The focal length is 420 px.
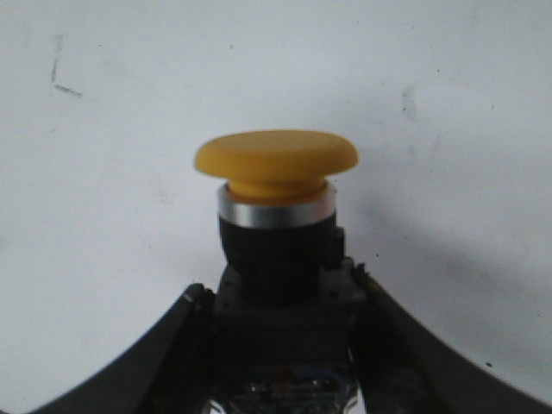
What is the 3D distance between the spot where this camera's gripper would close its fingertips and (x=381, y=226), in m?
0.115

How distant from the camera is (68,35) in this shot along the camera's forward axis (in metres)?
0.230

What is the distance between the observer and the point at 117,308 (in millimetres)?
246

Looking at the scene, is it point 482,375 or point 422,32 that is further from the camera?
point 422,32

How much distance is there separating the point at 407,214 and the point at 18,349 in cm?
24.3

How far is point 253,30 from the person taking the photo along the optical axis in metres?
0.215

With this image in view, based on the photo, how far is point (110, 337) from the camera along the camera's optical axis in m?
0.249

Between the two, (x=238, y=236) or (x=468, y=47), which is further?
(x=468, y=47)

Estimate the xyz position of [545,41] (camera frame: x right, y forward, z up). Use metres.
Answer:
(0.124, 0.195, 0.071)

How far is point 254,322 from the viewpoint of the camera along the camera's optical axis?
100 mm

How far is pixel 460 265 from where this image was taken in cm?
21.4

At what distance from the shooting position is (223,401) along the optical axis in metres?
0.099

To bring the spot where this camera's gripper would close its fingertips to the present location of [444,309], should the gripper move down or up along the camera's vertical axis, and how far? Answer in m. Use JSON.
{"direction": "down", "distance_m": 0.025}

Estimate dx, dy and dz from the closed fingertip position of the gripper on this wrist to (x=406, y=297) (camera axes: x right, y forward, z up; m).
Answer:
(0.066, 0.103, -0.020)

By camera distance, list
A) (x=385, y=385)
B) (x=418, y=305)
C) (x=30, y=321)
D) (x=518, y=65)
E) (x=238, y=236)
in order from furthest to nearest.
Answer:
(x=30, y=321), (x=418, y=305), (x=518, y=65), (x=238, y=236), (x=385, y=385)

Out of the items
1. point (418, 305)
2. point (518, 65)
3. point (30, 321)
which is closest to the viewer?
point (518, 65)

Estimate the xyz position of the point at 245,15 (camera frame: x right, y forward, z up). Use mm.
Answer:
(-14, 215, 91)

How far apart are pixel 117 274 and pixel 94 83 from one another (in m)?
0.107

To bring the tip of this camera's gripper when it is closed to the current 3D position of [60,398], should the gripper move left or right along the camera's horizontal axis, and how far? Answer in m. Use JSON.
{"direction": "left", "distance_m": 0.035}

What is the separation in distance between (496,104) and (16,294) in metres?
0.282

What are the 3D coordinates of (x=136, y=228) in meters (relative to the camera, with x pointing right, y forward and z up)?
(-0.076, 0.238, -0.018)

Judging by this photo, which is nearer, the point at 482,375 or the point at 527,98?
the point at 482,375

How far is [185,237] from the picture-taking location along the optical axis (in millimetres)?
234

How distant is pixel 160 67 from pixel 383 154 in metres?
0.124

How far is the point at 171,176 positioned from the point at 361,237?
0.107 meters

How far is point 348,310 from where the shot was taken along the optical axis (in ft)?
0.313

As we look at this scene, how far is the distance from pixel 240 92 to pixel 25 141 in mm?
127
